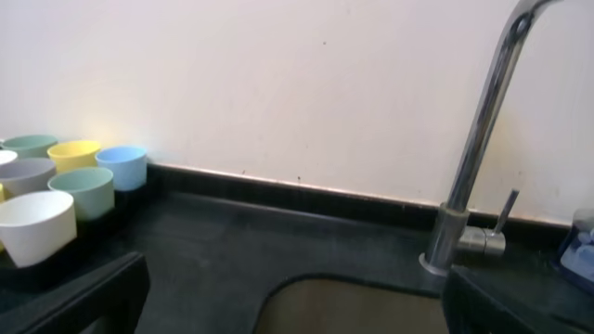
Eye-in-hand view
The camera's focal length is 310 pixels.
in gripper frame, up/down to the black tray near (32, 278)?
Answer: down 7.5 in
What left-right shift would put the TCP in line with the faucet?
Answer: right 7.9 in
What is the depth gap between the gripper fingertips and the white cup near (38, 221), along the approach direction only?
Answer: 7.3 in
Find the left/right offset of the white cup near (38, 221) relative to the tips of the gripper.
Answer: left 11.1 in
how far in front of the tool tip is the black tray near (32, 278), along the approach
Answer: 6.5 in
How far laterally do the gripper fingers have to travel to be aligned with the black tray near (32, 278)?
Answer: left 11.8 in
